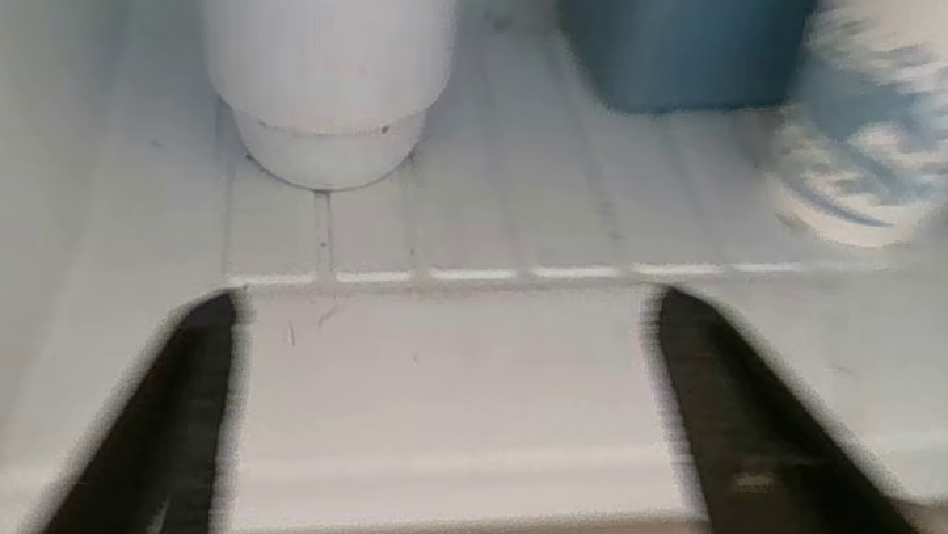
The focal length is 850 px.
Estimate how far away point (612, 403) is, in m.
0.241
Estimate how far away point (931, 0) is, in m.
0.205
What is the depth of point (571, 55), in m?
0.331
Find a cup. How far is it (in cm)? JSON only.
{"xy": [327, 36], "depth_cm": 23.8}
